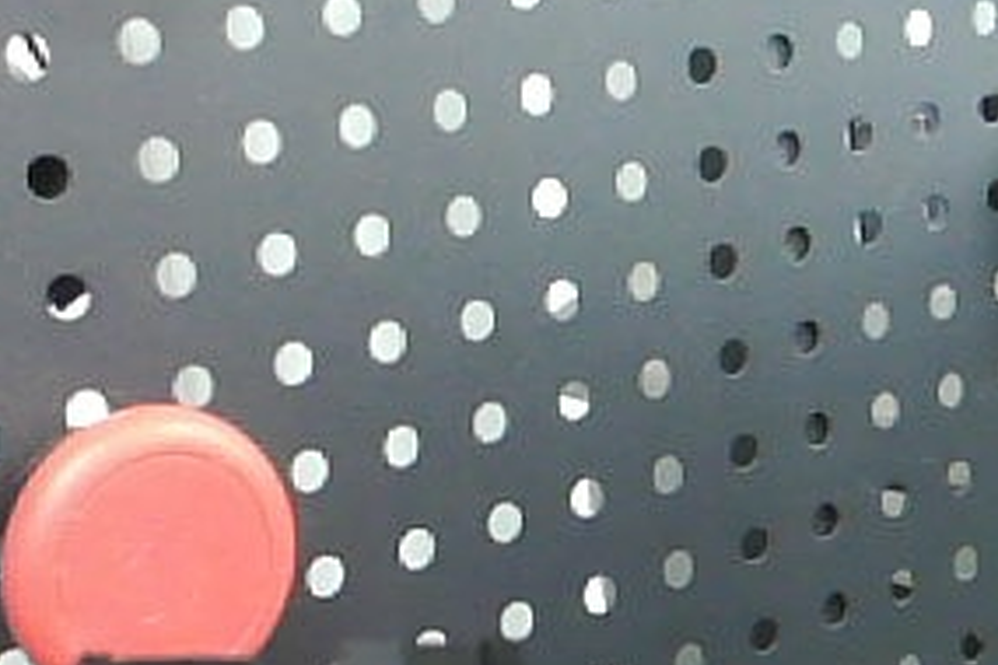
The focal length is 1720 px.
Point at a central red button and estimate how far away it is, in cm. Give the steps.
Location: (148, 558)
Edge pixels: (3, 556), (294, 518)
Apparent span = sqrt((294 - 3)**2 + (556 - 518)**2) = 293 px
Actual span ~ 3.9 cm
Depth = focal length * actual span / apparent span = 1720 * 3.9 / 293 = 22.9 cm
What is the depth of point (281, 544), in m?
0.226
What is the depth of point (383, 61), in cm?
24.9
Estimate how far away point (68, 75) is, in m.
0.226
